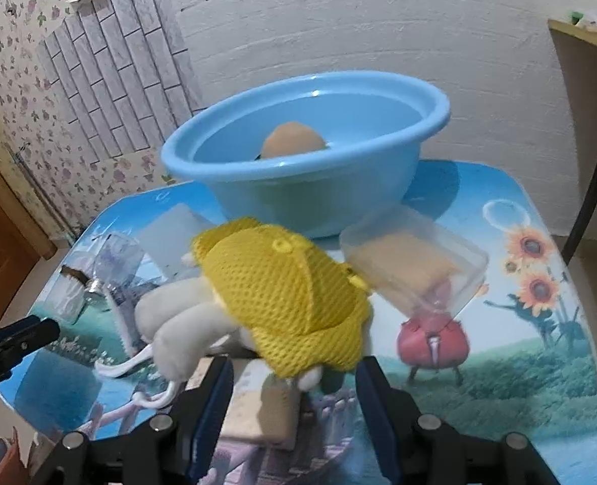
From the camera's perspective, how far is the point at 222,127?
0.329m

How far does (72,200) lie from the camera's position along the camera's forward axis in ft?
4.099

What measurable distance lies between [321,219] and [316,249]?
2.64 inches

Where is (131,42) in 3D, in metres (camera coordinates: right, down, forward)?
(-0.473, -0.603, 0.668)

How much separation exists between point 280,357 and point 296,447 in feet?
0.193

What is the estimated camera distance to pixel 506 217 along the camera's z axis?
0.769 feet

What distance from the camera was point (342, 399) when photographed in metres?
0.154

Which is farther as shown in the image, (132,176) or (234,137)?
(132,176)

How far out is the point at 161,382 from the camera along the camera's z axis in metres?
0.183

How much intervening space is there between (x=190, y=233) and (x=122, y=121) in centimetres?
90.9

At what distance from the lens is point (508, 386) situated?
0.435 feet

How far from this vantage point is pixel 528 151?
63.3cm

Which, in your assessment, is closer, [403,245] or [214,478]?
[214,478]

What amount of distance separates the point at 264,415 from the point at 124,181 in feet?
4.013

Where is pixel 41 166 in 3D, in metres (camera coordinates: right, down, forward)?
(-1.266, -0.432, 1.113)

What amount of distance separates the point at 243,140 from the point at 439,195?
0.733ft

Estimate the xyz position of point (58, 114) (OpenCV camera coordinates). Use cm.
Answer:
(-94.1, -55.0, 88.4)

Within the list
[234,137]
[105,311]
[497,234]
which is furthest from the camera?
[234,137]

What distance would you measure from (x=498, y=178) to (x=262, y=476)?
13.37 inches

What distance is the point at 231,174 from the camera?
0.573 ft

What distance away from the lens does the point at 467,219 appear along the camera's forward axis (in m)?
0.242

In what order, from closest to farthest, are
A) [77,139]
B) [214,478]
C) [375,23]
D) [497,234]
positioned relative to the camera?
[214,478]
[497,234]
[375,23]
[77,139]

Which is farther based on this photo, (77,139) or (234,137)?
(77,139)
